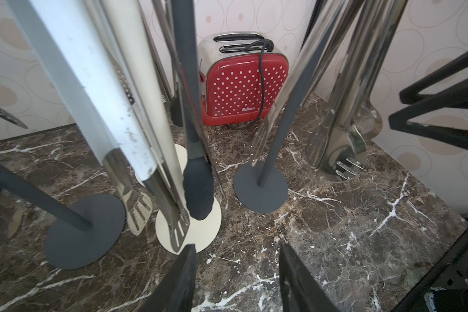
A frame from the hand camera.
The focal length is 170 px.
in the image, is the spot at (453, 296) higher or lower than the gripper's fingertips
lower
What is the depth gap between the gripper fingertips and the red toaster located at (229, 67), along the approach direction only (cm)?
41.5 cm
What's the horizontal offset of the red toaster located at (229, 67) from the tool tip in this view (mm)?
left by 18 mm
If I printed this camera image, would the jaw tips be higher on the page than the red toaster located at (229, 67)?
no
